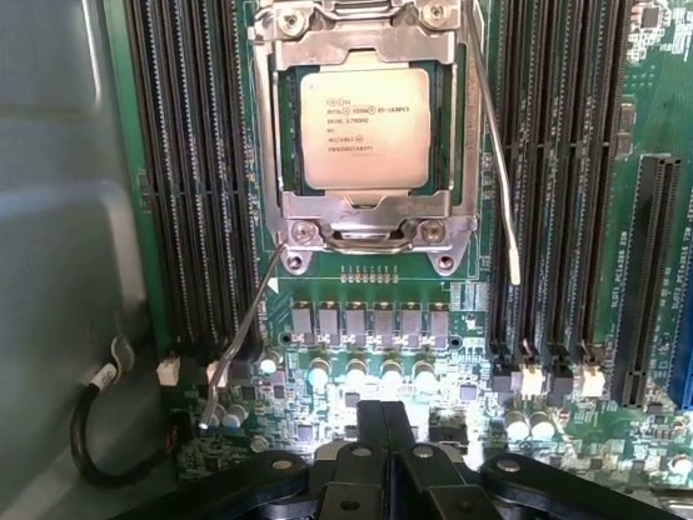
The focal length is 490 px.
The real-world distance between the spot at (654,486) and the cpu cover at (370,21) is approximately 0.206m.
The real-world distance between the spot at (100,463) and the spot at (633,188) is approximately 0.207m.
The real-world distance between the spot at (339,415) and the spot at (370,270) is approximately 0.065m.
